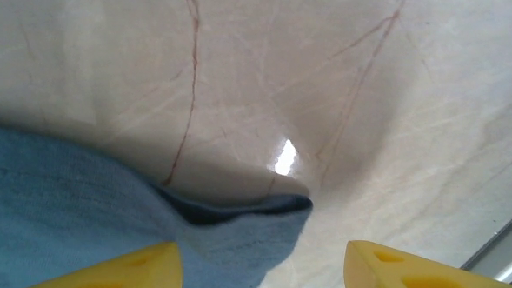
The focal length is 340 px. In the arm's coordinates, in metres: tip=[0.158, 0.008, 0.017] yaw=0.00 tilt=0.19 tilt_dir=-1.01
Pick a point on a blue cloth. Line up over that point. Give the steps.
Blue cloth: pixel (69, 198)
Spot straight below the gripper: (259, 240)
Offset right in the image ~ -0.048 m
Offset up in the image ~ 0.020 m
Image right, in the arm's axes = (cos(yaw), sin(yaw)) = (cos(0.00), sin(0.00)) = (1.000, 0.000)
Image up, in the arm's axes = (-sin(yaw), cos(yaw)) = (0.000, 1.000)
Move = offset right * image right + offset up * image up = -0.048 * (1.000, 0.000) + 0.020 * (0.000, 1.000) = (-0.048, 0.020) m
Target = tip + move = (0.158, 0.008) + (-0.048, 0.020) = (0.110, 0.028) m
Length of the move = sqrt((-0.048)**2 + 0.020**2) = 0.052 m
Lined up to begin with (within 0.02 m)? 0.052 >= 0.02, so no
